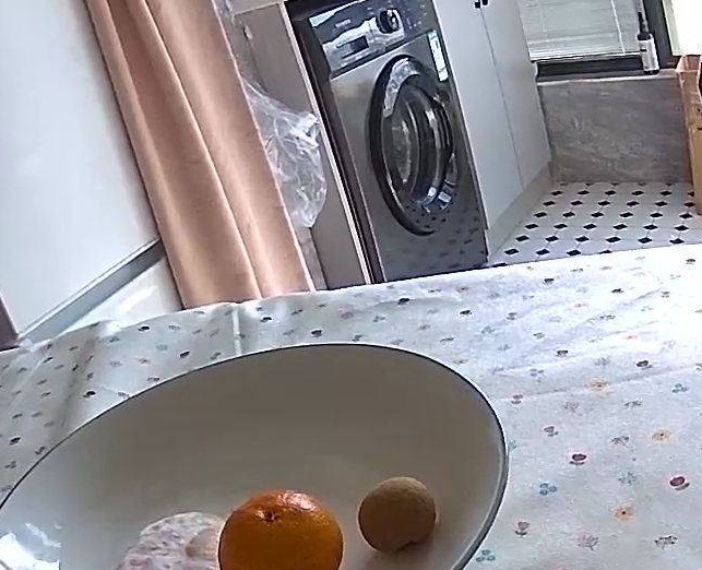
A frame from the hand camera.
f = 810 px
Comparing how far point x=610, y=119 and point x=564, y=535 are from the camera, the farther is point x=610, y=119.
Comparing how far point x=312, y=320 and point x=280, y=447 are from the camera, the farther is point x=312, y=320.
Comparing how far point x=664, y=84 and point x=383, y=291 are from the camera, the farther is point x=664, y=84.
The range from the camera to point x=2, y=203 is 105 cm.
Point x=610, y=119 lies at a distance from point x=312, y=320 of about 243 cm.
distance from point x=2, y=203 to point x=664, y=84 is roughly 215 cm
